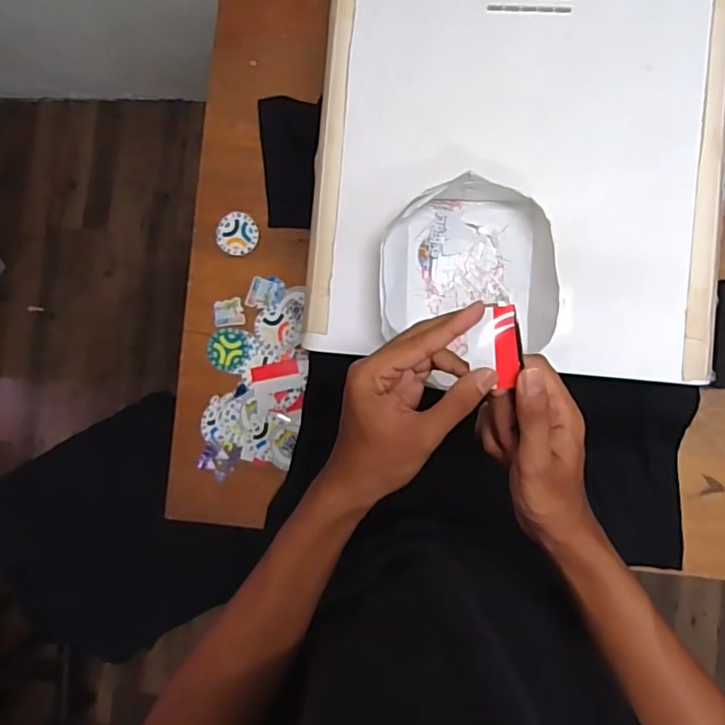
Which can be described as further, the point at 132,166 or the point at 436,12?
the point at 132,166

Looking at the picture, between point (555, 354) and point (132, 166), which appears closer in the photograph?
point (555, 354)

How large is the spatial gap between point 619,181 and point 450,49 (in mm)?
217

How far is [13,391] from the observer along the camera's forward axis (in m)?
1.689

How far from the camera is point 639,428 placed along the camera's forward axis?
0.634 m

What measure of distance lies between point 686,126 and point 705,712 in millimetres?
482

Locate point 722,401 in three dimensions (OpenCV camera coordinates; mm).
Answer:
(441, 47, 654)

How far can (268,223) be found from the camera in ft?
2.409

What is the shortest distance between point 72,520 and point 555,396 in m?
1.475

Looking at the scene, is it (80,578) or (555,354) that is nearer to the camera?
(555,354)

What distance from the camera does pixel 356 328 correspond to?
1.838 ft

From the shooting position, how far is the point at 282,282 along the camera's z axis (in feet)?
2.409

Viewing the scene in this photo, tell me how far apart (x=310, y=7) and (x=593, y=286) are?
56.9 centimetres

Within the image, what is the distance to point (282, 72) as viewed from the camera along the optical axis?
0.740m

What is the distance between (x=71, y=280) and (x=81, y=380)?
298 mm

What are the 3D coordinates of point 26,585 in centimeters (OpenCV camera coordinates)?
(-82.9, 54.7, 145.2)

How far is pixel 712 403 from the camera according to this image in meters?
0.659

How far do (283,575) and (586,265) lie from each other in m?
0.384

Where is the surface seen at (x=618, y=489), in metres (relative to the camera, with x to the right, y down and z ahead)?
(0.309, 0.151, 0.656)

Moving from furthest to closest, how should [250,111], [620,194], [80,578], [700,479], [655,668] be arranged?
1. [80,578]
2. [250,111]
3. [700,479]
4. [620,194]
5. [655,668]

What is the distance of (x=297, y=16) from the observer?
29.58 inches

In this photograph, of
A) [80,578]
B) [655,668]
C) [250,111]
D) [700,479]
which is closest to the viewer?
[655,668]

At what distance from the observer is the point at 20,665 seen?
57.27 inches
